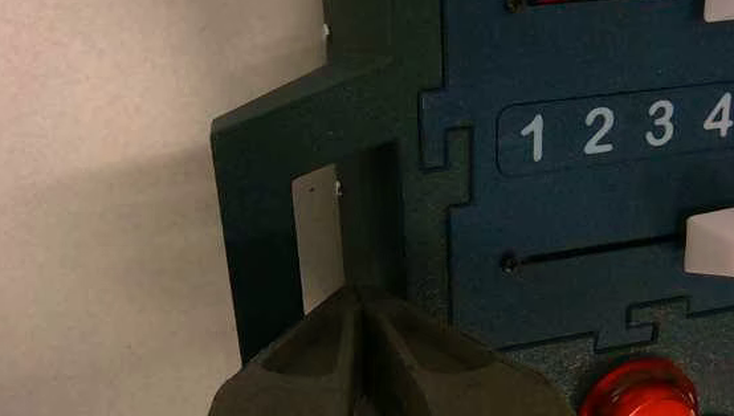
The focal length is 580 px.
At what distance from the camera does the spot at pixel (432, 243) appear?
Approx. 14.6 cm.
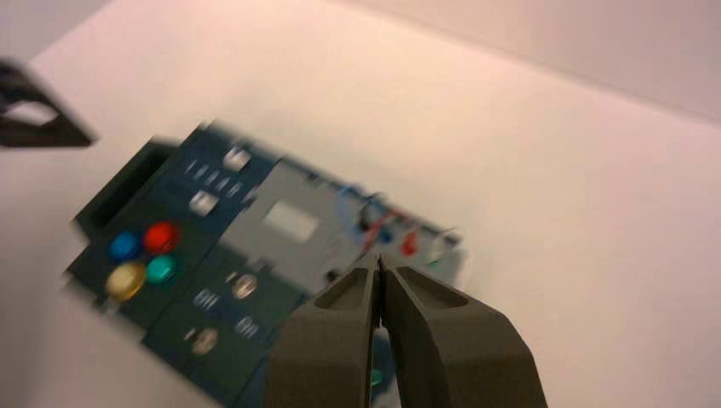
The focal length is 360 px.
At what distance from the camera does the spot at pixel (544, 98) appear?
Approx. 45.9 cm.
